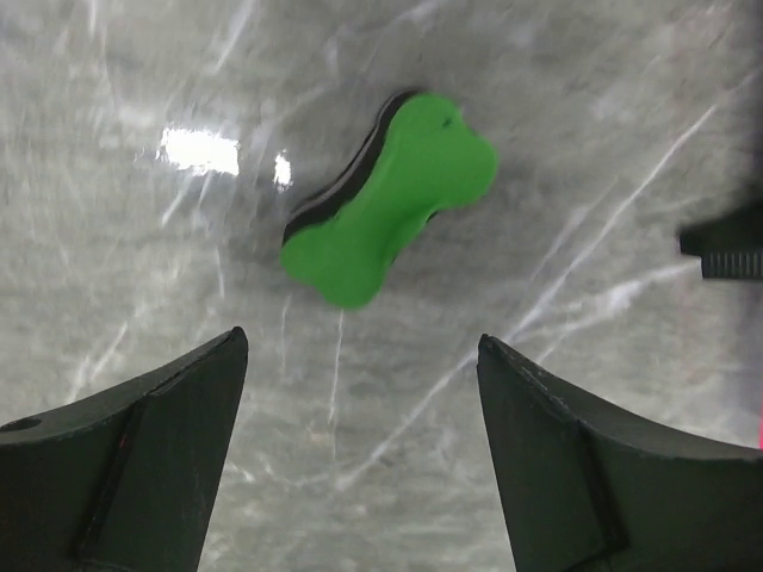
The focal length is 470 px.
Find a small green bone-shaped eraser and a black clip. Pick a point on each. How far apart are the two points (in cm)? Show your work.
Small green bone-shaped eraser: pixel (394, 196), depth ≈ 14.1 cm
Black clip: pixel (725, 248), depth ≈ 15.3 cm
Offset across the image ≈ 11.1 cm
Depth offset = 15.3 - 14.1 = 1.2 cm
Distance = √(offset across the image² + depth offset²) = √(11.1² + 1.2²) = 11.2 cm
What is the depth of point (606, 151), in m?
0.16
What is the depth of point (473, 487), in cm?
25.1
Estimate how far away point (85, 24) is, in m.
0.13
